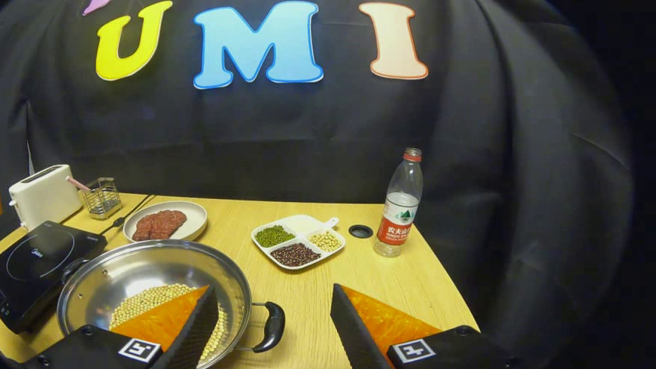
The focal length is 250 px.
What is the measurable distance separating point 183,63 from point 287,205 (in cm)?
54.9

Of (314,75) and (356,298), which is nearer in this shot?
(356,298)

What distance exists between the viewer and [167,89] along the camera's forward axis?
0.52 m

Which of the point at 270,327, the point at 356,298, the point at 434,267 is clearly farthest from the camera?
the point at 434,267

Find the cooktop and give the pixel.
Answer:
(36, 262)

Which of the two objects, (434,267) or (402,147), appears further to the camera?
(402,147)

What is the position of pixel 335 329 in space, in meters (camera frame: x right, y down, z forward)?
(0.021, 0.219, 0.268)

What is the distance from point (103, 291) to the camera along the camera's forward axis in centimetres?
19.5

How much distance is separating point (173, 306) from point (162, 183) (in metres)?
0.68

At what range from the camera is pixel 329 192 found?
67.9 cm

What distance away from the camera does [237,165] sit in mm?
627

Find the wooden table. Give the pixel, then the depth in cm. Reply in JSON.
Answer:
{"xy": [409, 282], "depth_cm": 36.9}

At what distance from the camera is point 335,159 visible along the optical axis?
0.65 metres

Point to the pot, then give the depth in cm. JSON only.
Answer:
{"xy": [133, 278], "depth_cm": 24.8}

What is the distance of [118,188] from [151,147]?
0.797 ft

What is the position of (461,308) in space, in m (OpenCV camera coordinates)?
(0.235, 0.219, 0.299)

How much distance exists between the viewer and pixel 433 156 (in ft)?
2.10

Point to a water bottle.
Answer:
(400, 207)

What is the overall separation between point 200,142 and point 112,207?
0.34 meters

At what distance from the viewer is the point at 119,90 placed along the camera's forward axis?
1.570 feet

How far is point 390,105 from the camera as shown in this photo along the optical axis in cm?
60.3
